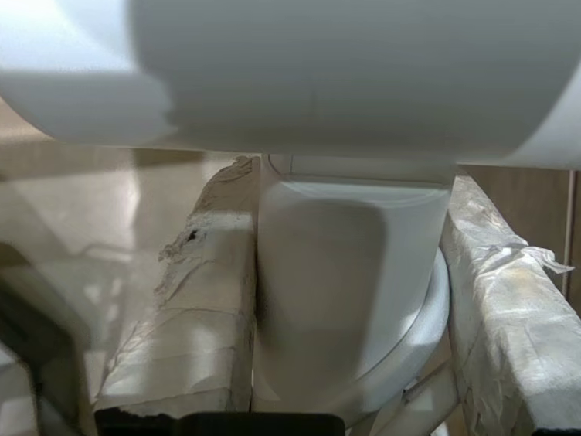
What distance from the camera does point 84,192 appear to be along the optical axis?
0.699m

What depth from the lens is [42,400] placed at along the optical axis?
22.86 inches

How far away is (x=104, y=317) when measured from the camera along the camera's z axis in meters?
0.765

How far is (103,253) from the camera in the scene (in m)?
0.726

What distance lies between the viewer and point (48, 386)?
0.614 m

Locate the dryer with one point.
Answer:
(286,41)

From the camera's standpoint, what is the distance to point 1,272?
70.7 cm
